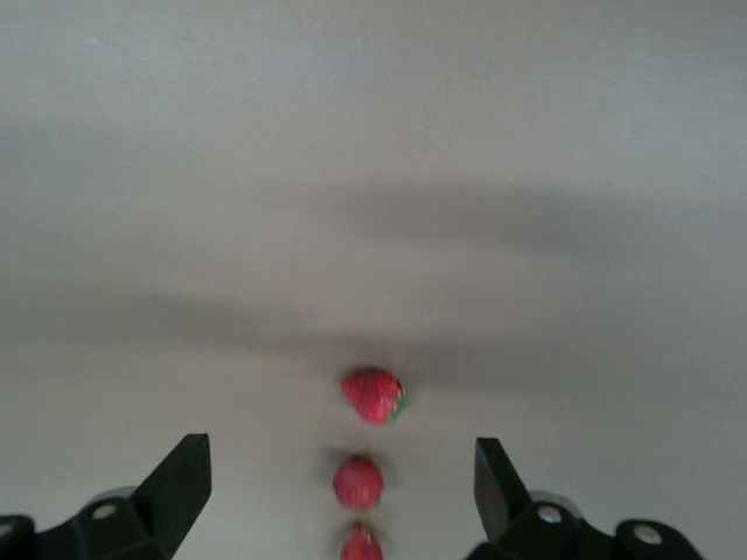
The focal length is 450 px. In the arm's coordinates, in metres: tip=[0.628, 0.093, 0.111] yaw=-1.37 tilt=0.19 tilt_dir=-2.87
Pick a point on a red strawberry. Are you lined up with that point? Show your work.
Red strawberry: pixel (371, 390)
Spot straight below the gripper: (353, 327)
Offset right in the picture ≈ 0.010 m
Offset up in the picture ≈ -0.034 m
Picture right, in the arm's axes = (cos(yaw), sin(yaw)) = (cos(-1.37), sin(-1.37)) = (0.199, -0.980)
Picture up, in the arm's axes = (-sin(yaw), cos(yaw)) = (0.980, 0.199)
Move = offset right × picture right + offset up × picture up = 0.010 × (0.199, -0.980) + (-0.034) × (0.980, 0.199) = (-0.031, -0.017) m
New position = tip + move = (0.628, 0.093) + (-0.031, -0.017) = (0.597, 0.076) m
Length of the move = √((-0.031)² + (-0.017)²) = 0.035 m
Lined up (within 0.02 m)? 0.035 ≥ 0.02, so no
